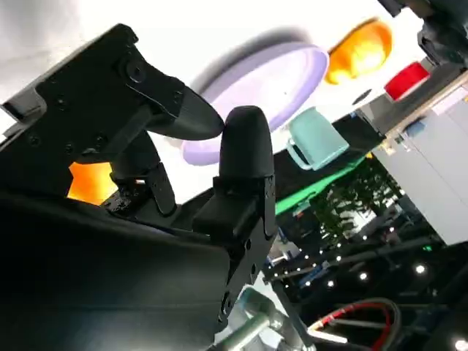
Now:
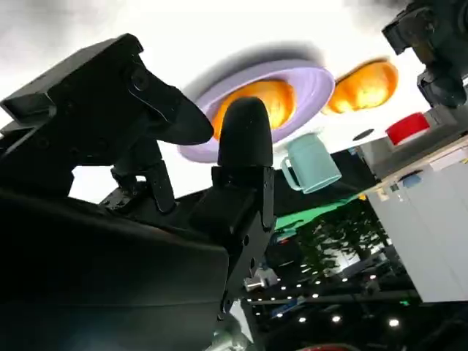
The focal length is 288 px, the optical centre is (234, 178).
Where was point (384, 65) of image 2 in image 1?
[375, 25]
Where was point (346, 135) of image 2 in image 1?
[345, 102]
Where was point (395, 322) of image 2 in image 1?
[422, 268]
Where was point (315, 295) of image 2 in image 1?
[339, 258]
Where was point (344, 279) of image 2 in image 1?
[365, 237]
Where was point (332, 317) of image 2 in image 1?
[359, 275]
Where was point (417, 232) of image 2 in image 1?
[429, 179]
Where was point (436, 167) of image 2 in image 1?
[438, 110]
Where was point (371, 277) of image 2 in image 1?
[391, 230]
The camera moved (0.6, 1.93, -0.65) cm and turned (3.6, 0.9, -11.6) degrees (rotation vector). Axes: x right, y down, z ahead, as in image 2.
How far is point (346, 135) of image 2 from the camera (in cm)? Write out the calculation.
In image 1: (345, 102)
Lens distortion: small
With the camera's turn undone = (345, 102) rotated by (-3.6, -0.9, 11.6) degrees = (350, 144)
Parallax in y = 144 − 135 = 9 px, too small to triangulate
Estimated depth ≈ 65.2 cm
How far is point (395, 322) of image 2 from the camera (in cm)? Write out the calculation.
In image 1: (422, 268)
Lens distortion: small
With the camera's turn undone = (422, 268) rotated by (-3.6, -0.9, 11.6) degrees = (396, 324)
Parallax in y = 324 − 322 = 2 px, too small to triangulate
Estimated depth ≈ 368.6 cm
